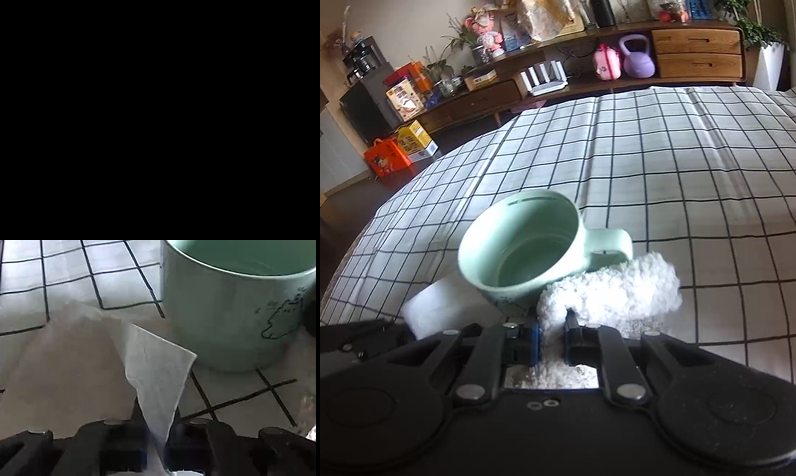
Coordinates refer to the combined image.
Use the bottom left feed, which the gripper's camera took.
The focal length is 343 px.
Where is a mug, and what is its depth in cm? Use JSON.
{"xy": [243, 288], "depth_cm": 13.6}
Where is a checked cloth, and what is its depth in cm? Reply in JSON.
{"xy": [29, 257], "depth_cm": 29.0}
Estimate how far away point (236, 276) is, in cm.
13.2
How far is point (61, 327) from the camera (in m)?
0.22
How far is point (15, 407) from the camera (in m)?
0.17
